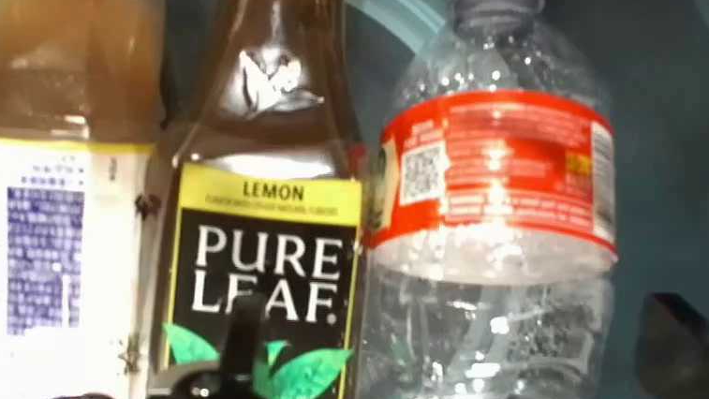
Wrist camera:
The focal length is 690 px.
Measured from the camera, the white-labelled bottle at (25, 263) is seven inches away.
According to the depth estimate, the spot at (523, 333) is six inches from the camera.
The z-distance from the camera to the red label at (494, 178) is seven inches.
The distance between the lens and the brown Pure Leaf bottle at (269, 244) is seven inches.
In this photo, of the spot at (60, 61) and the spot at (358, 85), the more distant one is the spot at (358, 85).
